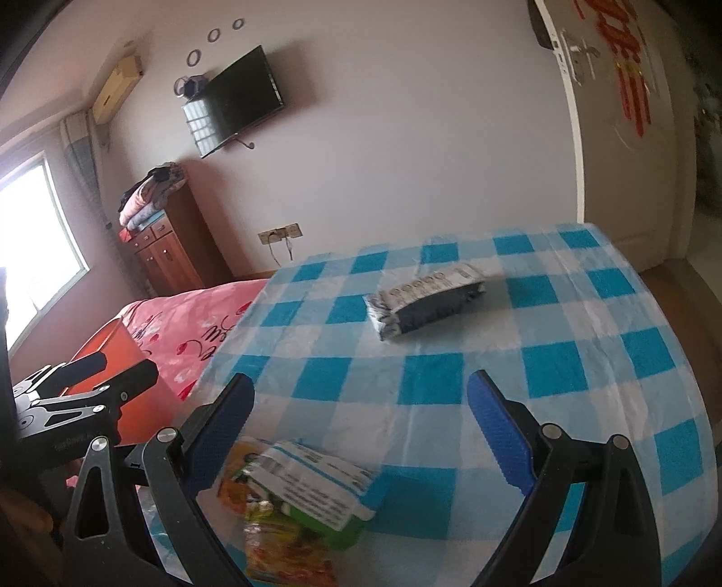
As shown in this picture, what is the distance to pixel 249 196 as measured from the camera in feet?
5.32

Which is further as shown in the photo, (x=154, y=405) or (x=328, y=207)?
(x=328, y=207)

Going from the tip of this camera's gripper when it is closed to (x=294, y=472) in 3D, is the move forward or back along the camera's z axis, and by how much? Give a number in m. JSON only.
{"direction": "forward", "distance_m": 0.031}

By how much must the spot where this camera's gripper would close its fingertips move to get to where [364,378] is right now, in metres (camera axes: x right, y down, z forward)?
(0.000, 0.041, 0.135)

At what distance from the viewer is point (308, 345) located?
0.33 meters

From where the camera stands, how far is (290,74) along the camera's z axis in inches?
41.97

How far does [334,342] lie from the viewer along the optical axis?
319 mm

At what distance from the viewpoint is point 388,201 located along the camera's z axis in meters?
1.42

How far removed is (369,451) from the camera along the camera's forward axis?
0.20m

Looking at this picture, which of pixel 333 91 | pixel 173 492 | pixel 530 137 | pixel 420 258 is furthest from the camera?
pixel 333 91

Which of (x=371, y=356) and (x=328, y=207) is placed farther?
(x=328, y=207)

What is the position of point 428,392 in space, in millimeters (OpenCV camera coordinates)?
(56, 81, 228)

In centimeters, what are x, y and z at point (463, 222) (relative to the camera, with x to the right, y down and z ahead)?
(52.7, -40.6, 137.3)

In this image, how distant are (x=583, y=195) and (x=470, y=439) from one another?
3.345 ft

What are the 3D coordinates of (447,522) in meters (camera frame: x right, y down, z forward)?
(0.056, 0.149, 0.135)

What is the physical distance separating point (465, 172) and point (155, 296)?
2.81 m

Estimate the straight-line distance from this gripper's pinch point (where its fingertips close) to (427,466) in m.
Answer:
0.11

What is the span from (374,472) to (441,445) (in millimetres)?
55

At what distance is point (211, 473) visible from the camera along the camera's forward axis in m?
0.07

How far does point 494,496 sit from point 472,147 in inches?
53.68

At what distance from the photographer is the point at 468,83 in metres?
0.91

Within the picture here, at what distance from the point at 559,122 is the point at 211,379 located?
1.56m

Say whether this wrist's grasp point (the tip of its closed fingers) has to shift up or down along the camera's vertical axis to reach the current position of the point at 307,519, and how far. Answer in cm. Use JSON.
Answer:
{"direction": "down", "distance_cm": 10.1}

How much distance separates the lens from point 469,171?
1.19 meters

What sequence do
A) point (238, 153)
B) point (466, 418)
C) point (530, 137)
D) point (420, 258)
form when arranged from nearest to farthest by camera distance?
point (466, 418) < point (420, 258) < point (530, 137) < point (238, 153)

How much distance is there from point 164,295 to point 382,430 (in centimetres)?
270.9

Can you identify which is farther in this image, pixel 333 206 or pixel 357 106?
pixel 333 206
